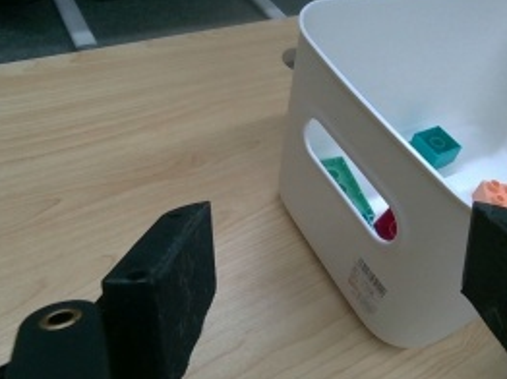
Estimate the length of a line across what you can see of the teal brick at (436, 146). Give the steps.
Actual span ~ 3.8 cm
Endpoints: (422, 132), (452, 162)
Span in pixels = sqrt((452 - 422)**2 + (162 - 132)**2) = 42 px
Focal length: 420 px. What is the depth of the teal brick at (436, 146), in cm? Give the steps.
Distance from the camera = focal length * actual span / span in pixels = 420 * 3.8 / 42 = 38.0 cm
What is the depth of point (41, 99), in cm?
35.8
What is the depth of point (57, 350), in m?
0.058
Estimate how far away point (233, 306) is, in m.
0.274
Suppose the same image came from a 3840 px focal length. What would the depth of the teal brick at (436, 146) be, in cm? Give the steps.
Distance from the camera = focal length * actual span / span in pixels = 3840 * 3.8 / 42 = 347.4 cm
